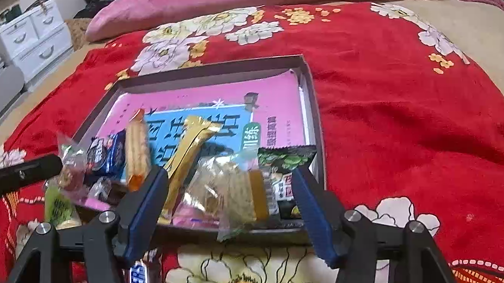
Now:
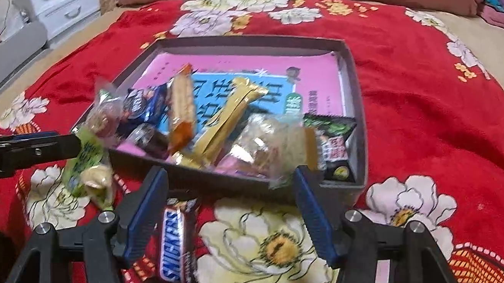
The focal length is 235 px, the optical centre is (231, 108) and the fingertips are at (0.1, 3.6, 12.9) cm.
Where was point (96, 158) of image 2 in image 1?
[67, 213]
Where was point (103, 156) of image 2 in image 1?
[72, 210]
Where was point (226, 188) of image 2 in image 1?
[185, 235]
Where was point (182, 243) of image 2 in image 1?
out of view
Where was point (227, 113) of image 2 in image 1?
[178, 158]
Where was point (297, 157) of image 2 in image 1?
[243, 205]
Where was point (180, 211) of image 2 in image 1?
[143, 262]
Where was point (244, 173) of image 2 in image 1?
[199, 221]
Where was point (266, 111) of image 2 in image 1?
[223, 148]
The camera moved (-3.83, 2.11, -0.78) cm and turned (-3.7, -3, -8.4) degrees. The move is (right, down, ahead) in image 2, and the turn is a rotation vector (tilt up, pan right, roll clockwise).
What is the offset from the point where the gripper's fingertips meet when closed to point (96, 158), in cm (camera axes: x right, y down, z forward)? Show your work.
In image 1: (67, 213)
Lens distortion: too large to triangulate
Depth by eye ≈ 20.3 cm
Right of the camera ≈ -13.4 cm
Down from the camera ≈ 4.9 cm
Offset = (right, down, depth) − fingertips = (-13.4, 4.9, 20.3) − (0.1, 3.6, 12.9) = (-13.5, 1.3, 7.4) cm
Between the fingers? no
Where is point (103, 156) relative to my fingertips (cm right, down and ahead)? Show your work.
In image 1: (72, 210)
Lens distortion: too large to triangulate
Depth by eye ≈ 20.4 cm
Right of the camera ≈ -12.7 cm
Down from the camera ≈ 4.7 cm
Offset = (right, down, depth) − fingertips = (-12.7, 4.7, 20.4) − (0.1, 3.6, 12.9) = (-12.8, 1.1, 7.5) cm
Between the fingers? no
